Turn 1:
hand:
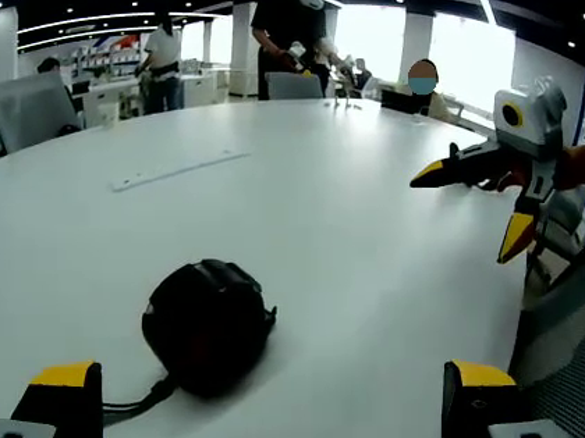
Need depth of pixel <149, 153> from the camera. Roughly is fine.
24 in

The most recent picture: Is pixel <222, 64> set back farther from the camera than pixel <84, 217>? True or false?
true

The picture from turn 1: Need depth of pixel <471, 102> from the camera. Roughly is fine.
167 in

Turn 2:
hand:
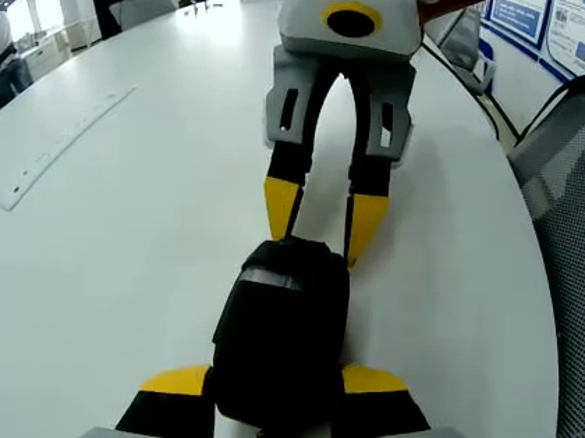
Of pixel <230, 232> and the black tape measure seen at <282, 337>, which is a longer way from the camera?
pixel <230, 232>

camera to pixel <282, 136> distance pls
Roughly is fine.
7 in

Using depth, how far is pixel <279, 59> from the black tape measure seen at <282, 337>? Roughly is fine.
6 in

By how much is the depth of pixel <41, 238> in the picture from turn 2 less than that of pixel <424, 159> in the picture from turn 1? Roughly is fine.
23 in

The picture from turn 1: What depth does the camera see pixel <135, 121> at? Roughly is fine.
36 in

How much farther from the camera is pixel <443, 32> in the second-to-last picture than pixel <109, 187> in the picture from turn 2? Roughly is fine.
149 in

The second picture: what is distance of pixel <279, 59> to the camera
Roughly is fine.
6 in

